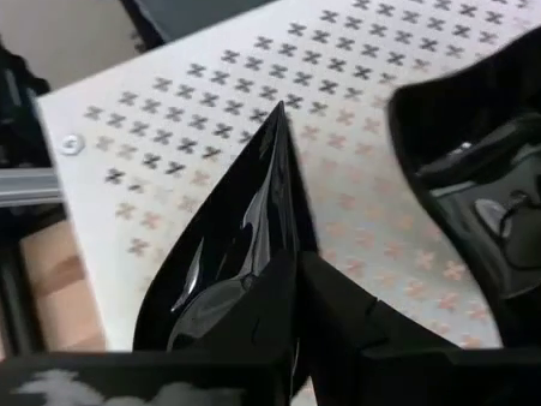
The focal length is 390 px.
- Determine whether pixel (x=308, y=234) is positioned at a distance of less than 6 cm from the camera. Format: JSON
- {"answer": false}
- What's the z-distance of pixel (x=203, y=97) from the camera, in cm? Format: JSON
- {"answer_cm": 16.8}
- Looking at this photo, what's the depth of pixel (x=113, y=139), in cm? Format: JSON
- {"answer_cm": 16.4}
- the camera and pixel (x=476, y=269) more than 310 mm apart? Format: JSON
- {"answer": false}
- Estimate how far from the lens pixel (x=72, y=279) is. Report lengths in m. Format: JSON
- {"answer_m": 0.310}
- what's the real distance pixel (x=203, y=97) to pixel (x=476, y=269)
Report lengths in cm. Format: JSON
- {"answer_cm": 12.6}
